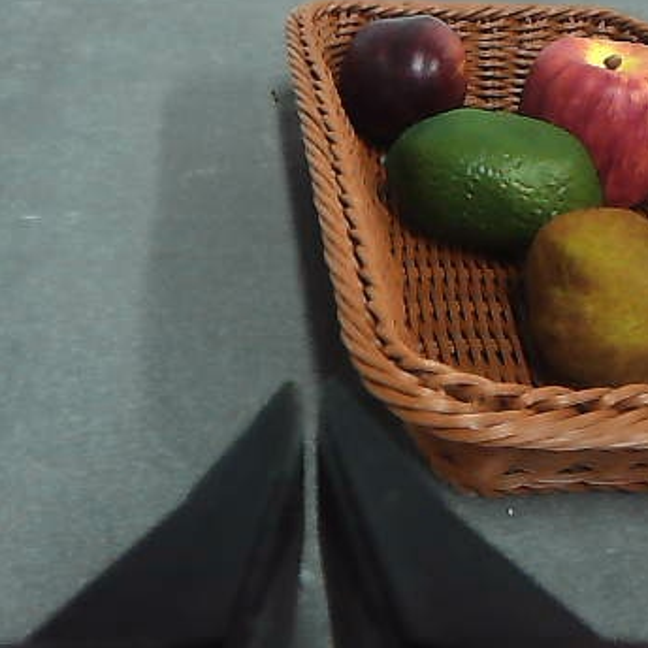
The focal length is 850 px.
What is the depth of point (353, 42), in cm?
41.7
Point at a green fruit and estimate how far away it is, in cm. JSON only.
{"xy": [490, 178], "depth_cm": 32.4}
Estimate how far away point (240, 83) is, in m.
0.50
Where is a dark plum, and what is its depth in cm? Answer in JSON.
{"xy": [402, 72], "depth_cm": 39.2}
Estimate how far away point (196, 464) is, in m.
0.26
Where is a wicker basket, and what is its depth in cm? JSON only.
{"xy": [581, 411], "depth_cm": 22.3}
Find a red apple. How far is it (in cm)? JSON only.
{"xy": [607, 106], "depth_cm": 34.9}
